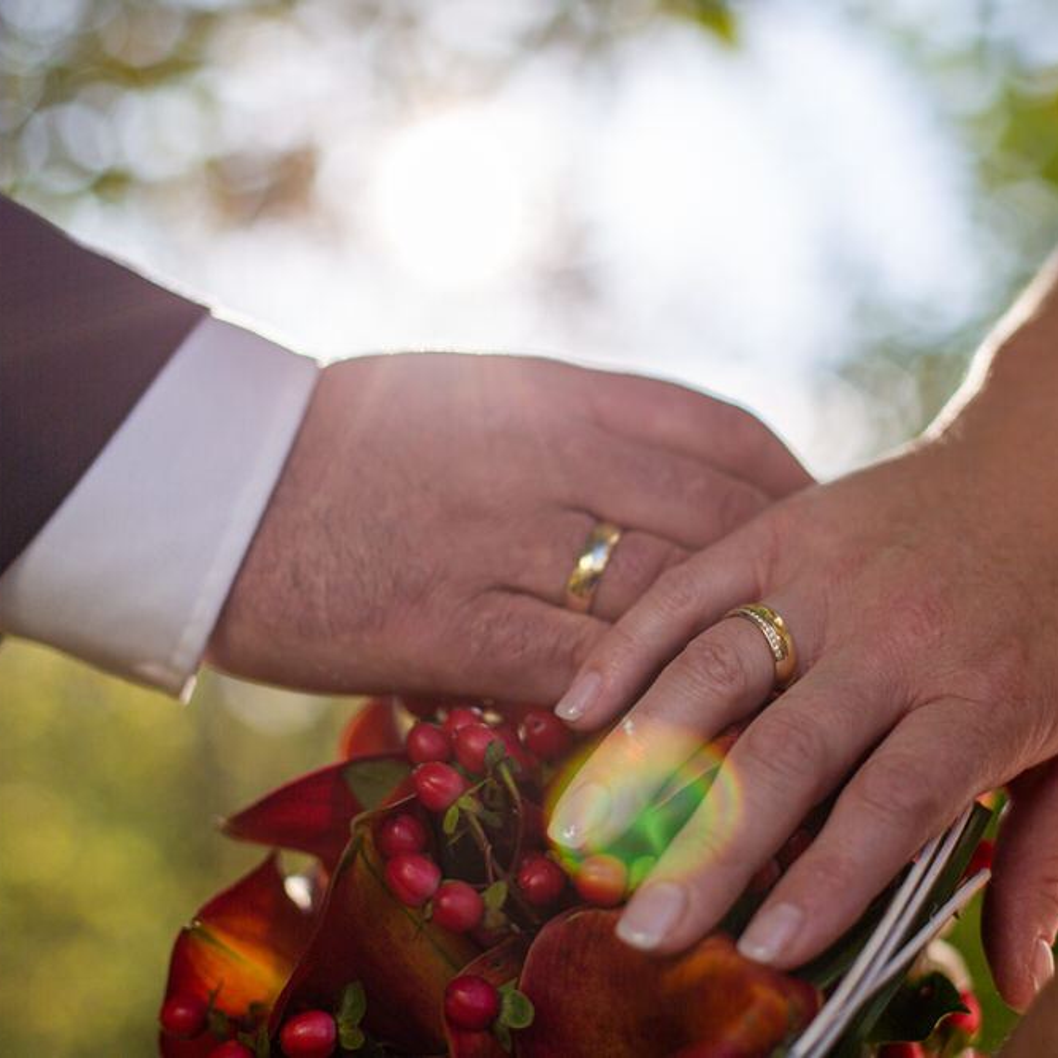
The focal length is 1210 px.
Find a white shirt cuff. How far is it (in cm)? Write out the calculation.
Pixel: (162, 514)
Opposite edges: (67, 651), (276, 346)
Apparent size = √((276 − 67)² + (651 − 346)²) = 370 px
True size ≈ 10.3 cm
Distance from the camera = focal length × true size / apparent size = 1210 × 10.3 / 370 = 33.7 cm
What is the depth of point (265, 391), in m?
0.352
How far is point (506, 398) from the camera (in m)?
0.360
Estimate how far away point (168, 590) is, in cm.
33.4
